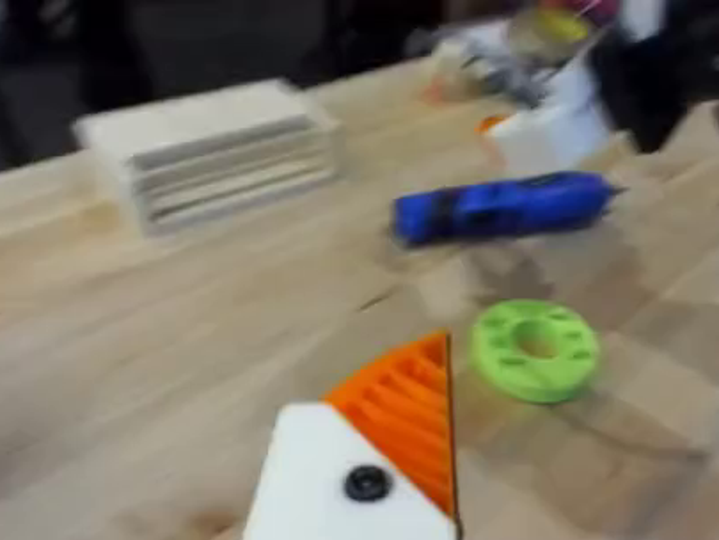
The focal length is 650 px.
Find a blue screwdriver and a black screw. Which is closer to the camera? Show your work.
Blue screwdriver: pixel (556, 201), depth ≈ 55.4 cm
Black screw: pixel (366, 485), depth ≈ 11.5 cm
Compare the depths: 11.5 < 55.4
Answer: black screw
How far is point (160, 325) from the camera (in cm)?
44.9
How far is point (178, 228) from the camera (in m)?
0.52
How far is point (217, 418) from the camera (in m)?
0.40
